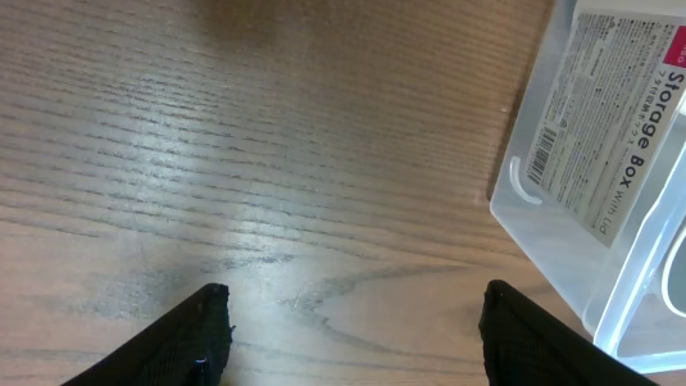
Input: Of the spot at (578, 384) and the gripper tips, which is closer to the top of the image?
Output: the gripper tips
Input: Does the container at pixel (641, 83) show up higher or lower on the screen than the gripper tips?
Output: higher
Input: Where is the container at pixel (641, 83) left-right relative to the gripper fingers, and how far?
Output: 104 millimetres right
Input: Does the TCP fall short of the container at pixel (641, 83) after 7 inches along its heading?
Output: no
